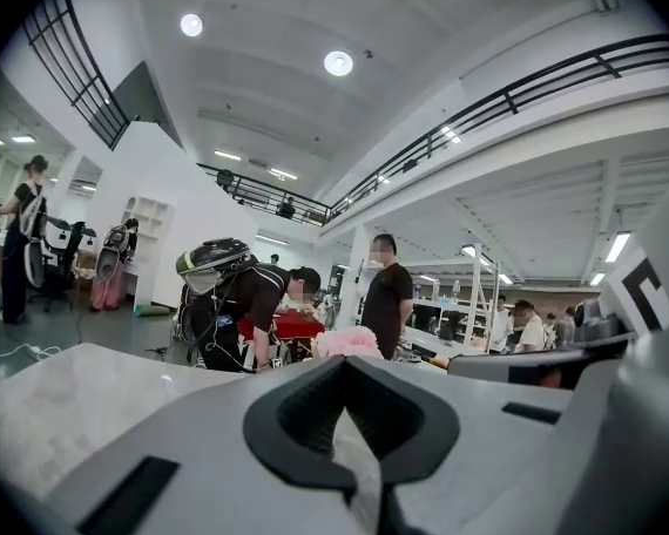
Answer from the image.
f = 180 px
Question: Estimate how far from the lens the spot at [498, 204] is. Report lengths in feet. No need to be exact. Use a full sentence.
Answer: The spot at [498, 204] lies at roughly 6 feet from the camera.

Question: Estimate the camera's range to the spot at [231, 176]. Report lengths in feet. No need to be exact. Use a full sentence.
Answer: The spot at [231, 176] is at a depth of 15 feet.

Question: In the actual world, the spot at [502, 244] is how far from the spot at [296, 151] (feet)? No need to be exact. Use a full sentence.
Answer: distance from the spot at [502, 244] to the spot at [296, 151] is roughly 24 feet

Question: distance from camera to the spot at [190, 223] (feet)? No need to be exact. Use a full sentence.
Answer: The range from the camera to the spot at [190, 223] is 9 feet.

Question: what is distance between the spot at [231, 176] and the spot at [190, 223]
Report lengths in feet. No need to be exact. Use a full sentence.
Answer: The actual distance between the spot at [231, 176] and the spot at [190, 223] is close to 8 feet.

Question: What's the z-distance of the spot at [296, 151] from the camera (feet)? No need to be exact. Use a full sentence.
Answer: The spot at [296, 151] has a depth from the camera of 20 feet.

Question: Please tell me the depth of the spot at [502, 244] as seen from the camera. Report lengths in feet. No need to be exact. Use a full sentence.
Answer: In this image, the depth of the spot at [502, 244] is roughly 9 feet.

